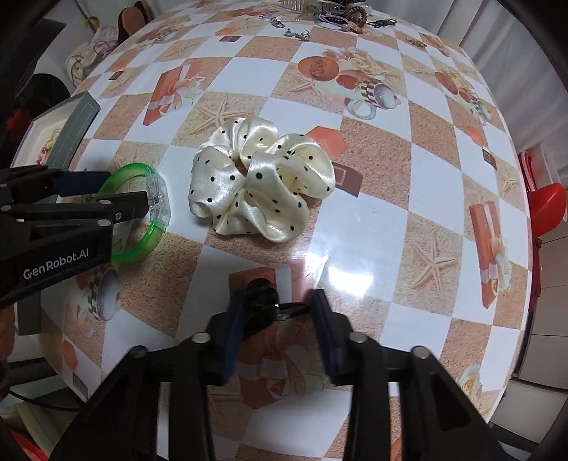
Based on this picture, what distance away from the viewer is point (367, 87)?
16.4 centimetres

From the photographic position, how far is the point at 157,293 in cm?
13.0

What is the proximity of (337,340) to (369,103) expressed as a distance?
0.196 metres

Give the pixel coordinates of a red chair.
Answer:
(547,209)

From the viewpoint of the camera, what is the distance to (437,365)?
0.055 m

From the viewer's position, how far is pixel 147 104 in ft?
0.541

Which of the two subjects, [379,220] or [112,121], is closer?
[379,220]

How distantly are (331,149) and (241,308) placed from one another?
0.411ft

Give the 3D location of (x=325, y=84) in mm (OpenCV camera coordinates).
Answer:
(45, -150, 164)

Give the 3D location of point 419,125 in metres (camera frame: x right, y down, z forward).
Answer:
(0.135, -0.112, 0.156)

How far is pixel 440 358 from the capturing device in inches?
4.61

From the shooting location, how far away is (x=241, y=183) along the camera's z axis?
0.338 ft

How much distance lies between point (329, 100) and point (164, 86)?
0.579 feet

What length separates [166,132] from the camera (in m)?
0.155

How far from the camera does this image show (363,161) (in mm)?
147

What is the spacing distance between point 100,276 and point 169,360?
122mm

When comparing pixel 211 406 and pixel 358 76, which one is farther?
pixel 358 76
